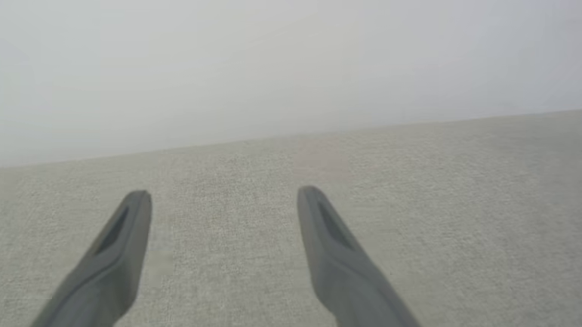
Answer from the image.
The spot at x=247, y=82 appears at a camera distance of 52.7 cm.
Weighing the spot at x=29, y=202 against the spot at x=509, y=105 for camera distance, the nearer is the spot at x=29, y=202.
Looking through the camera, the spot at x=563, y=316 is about 20.2 cm away.
